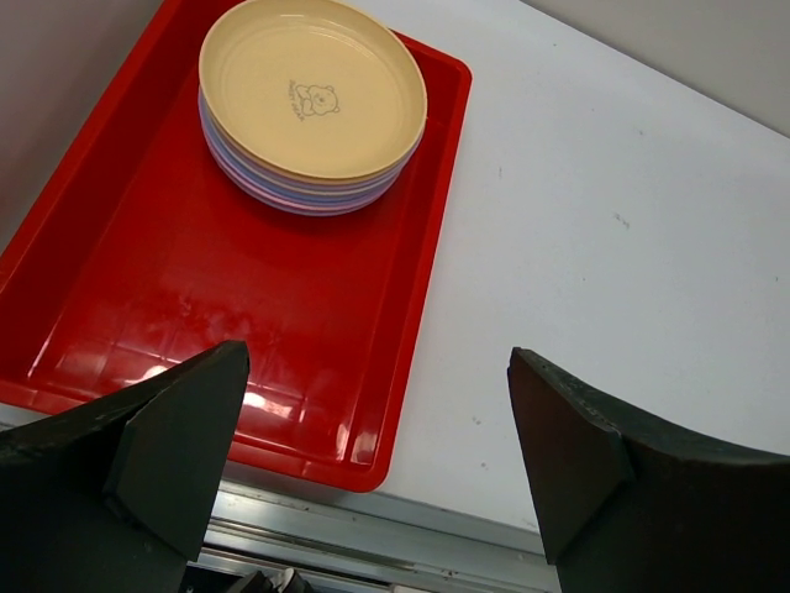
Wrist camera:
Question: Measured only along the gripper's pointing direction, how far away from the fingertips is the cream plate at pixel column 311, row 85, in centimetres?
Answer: 35.0 cm.

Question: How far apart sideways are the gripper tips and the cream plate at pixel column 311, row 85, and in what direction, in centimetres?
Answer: Left by 7.3 cm.

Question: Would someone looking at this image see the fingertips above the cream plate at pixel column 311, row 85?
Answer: No.

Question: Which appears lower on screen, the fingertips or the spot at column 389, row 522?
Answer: The spot at column 389, row 522.

